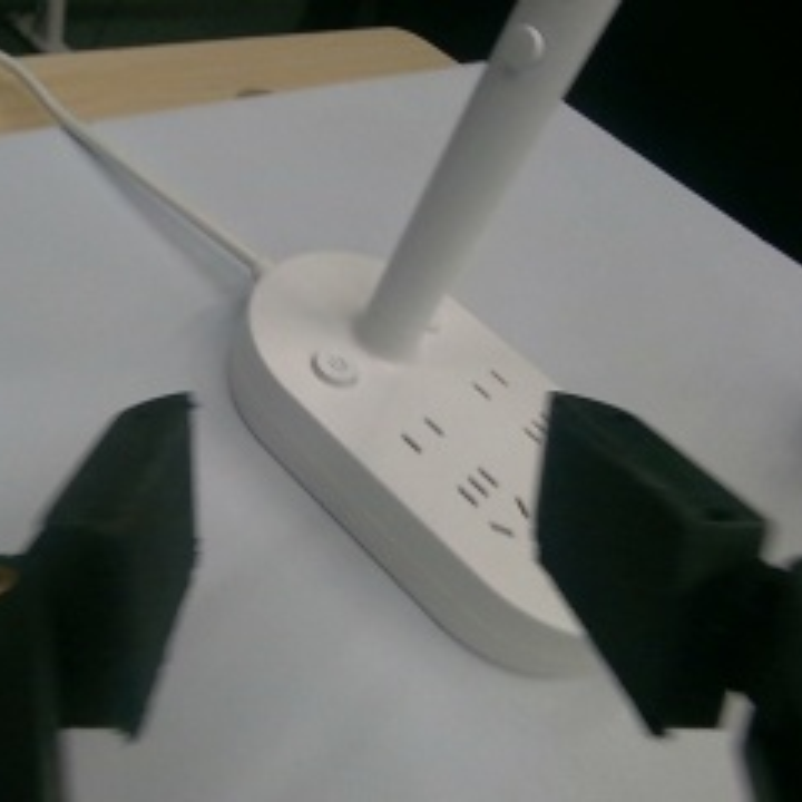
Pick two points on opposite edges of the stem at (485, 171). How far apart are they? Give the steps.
Actual size: about 2.2 cm
Opposite edges: (444, 147), (511, 186)
Size in the image = sqrt((511 - 444)^2 + (186 - 147)^2) = 78 px
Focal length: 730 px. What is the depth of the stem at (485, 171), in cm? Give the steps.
Depth = focal length * actual size / size in the image = 730 * 2.2 / 78 = 20.6 cm
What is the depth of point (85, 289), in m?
0.275
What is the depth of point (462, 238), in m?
0.219
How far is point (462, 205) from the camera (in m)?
0.211
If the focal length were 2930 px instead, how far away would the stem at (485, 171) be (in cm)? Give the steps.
Depth = focal length * actual size / size in the image = 2930 * 2.2 / 78 = 82.6 cm
